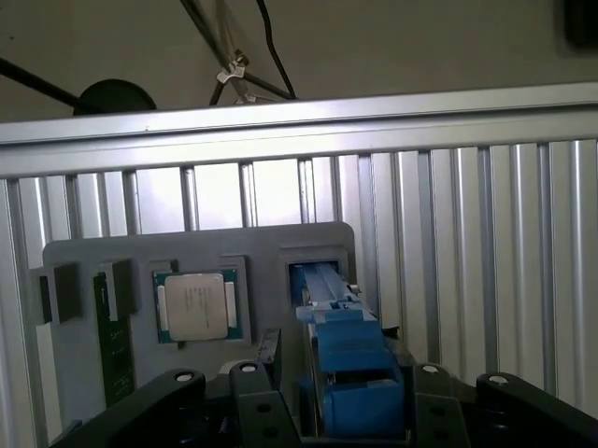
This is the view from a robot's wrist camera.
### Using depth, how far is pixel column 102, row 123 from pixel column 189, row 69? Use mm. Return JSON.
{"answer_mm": 902}

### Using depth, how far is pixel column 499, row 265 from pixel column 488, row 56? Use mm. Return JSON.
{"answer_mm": 1032}

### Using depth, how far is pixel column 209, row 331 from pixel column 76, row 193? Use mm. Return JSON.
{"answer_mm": 133}

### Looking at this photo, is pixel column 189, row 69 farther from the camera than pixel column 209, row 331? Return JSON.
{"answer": true}

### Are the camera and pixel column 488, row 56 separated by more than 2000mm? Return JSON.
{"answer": false}

